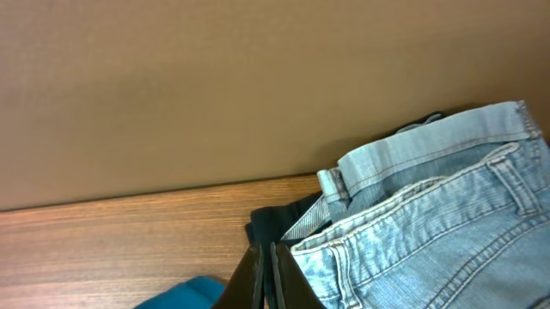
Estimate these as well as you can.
Q: how far are the fingertips from the blue cloth at [195, 294], in mm? Answer: About 230mm.
